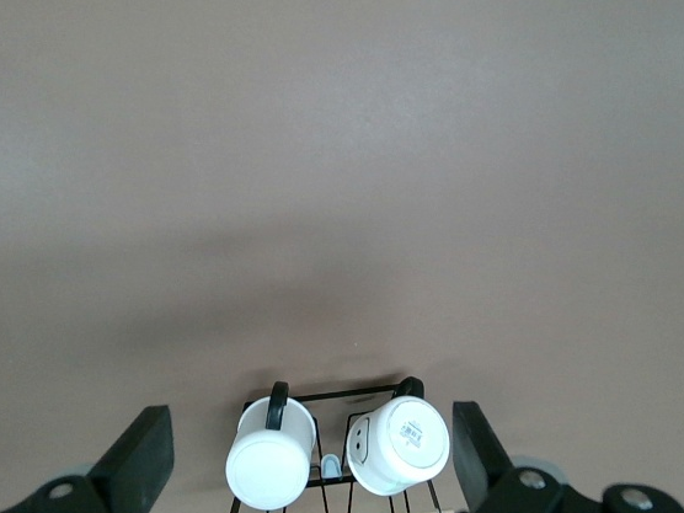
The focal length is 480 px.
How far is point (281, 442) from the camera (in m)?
0.482
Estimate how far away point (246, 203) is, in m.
0.591
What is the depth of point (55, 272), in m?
0.597
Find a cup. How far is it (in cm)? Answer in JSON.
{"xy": [270, 457], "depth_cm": 47.9}
